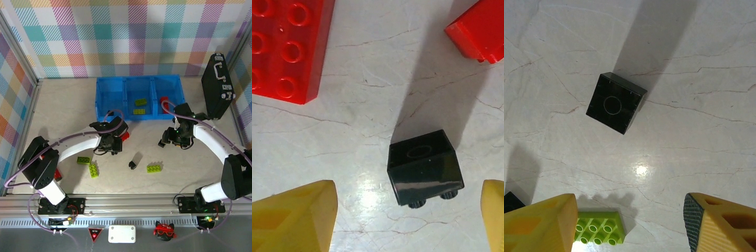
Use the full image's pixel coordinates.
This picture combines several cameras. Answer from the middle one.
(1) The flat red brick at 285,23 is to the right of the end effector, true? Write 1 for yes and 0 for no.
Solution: 0
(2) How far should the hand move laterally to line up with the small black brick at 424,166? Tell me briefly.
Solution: 0.7 centimetres to the right or so.
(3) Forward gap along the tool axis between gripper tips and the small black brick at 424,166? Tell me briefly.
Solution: Still 1.8 centimetres.
